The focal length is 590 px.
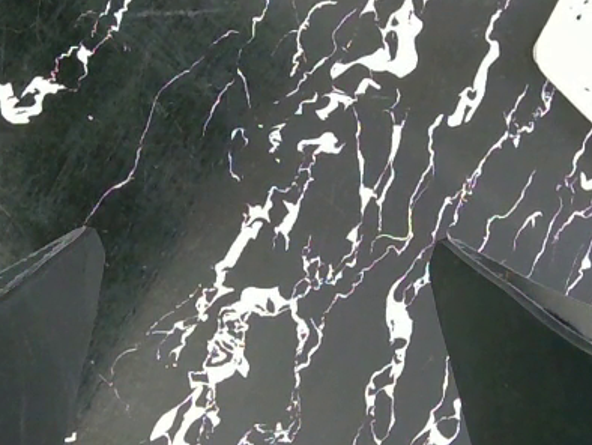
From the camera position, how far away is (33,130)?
215mm

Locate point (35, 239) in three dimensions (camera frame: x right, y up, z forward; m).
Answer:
(-0.101, -0.007, 0.223)

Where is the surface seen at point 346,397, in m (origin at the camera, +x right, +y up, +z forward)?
(0.025, -0.088, 0.307)

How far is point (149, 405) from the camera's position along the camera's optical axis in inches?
10.17

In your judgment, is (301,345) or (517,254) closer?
(301,345)

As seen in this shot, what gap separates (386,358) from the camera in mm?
314

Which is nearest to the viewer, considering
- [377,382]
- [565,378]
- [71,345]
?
[565,378]

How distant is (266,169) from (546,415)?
0.18 meters

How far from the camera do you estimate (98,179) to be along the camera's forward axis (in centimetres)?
22.9

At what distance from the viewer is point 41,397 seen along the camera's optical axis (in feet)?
0.37

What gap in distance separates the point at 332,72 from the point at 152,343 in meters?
0.14

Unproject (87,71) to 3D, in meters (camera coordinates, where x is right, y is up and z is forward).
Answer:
(-0.080, 0.058, 0.219)

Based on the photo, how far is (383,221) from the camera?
11.69 inches

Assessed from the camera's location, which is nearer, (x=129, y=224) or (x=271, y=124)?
(x=129, y=224)

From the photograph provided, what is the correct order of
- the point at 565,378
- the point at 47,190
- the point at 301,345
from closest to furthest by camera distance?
the point at 565,378, the point at 47,190, the point at 301,345

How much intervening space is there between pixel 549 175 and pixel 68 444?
0.938ft

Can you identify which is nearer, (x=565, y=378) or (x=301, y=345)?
(x=565, y=378)

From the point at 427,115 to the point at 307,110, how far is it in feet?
0.23

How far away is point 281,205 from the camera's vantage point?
10.60 inches

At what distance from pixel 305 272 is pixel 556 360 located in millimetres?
195

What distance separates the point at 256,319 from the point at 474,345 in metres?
0.16

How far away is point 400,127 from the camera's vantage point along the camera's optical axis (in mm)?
291

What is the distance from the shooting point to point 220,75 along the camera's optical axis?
24.4 centimetres
